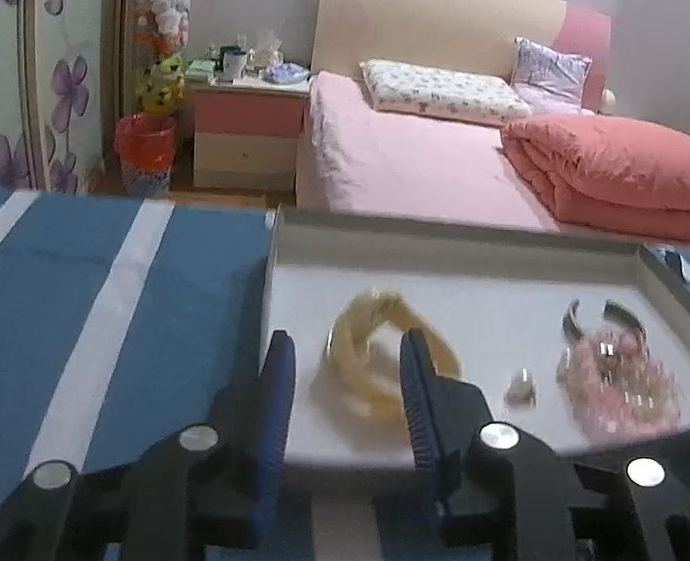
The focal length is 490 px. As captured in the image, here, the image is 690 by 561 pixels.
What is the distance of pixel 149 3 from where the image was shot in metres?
1.62

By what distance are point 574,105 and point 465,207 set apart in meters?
1.29

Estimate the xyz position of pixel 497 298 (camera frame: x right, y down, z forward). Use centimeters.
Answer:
(11.0, 1.4, 34.4)

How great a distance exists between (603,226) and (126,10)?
1985mm

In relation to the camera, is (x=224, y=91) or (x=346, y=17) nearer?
(x=224, y=91)

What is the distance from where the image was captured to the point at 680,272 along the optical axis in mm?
426

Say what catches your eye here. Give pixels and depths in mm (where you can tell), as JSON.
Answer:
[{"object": "silver cuff", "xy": [611, 313], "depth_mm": 340}, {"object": "nightstand", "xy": [247, 120], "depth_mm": 1824}, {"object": "pink bed", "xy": [430, 152], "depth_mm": 1447}, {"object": "yellow bangle", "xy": [374, 352]}, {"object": "small ring", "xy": [520, 387]}, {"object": "grey tray", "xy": [470, 248], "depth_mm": 368}]

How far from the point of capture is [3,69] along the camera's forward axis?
1.01 metres

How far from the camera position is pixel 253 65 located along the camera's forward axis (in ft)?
6.11

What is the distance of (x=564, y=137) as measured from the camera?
1.20 meters

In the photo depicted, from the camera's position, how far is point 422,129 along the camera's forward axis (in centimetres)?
160.1

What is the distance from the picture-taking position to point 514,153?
58.38 inches

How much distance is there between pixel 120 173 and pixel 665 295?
208.7 cm

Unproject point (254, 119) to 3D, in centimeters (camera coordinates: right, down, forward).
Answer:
(-35.7, -62.3, 182.2)

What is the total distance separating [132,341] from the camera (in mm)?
260

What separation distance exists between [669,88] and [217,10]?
2504 mm

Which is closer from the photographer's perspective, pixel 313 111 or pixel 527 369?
pixel 527 369

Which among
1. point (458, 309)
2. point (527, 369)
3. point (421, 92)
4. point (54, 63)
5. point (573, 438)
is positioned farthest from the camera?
point (421, 92)
